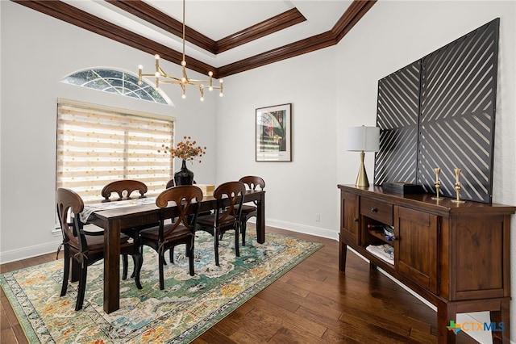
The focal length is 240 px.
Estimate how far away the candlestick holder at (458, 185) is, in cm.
151.9
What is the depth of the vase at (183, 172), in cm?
284.0
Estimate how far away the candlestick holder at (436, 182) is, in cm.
166.1
